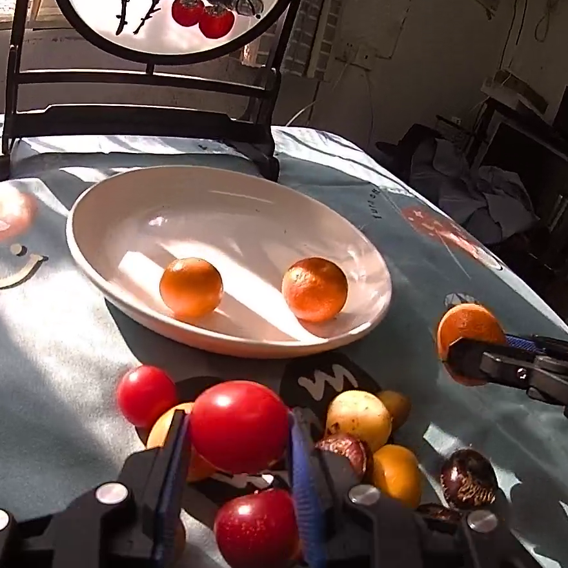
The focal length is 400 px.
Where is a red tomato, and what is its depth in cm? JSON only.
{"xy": [237, 420], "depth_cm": 10.8}
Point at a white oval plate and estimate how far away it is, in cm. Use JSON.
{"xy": [130, 224], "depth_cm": 31.9}
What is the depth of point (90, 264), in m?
0.242
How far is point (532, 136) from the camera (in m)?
1.113
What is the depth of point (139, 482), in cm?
8.7
